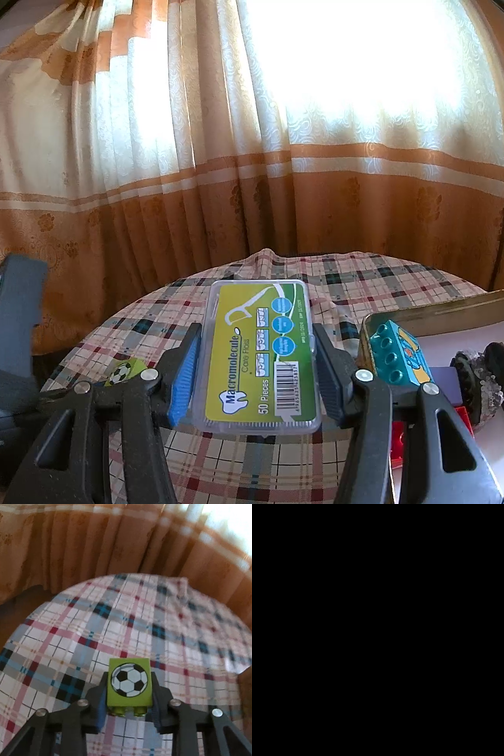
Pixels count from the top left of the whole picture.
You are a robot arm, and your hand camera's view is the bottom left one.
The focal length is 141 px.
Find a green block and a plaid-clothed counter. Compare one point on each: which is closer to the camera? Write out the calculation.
Green block: at (129, 682), depth ≈ 9.6 cm
Plaid-clothed counter: at (64, 644), depth ≈ 13.4 cm
Compare the depths: 9.6 < 13.4
Closer: green block
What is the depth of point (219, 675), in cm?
17.5
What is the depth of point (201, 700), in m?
0.145
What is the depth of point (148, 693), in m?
0.091
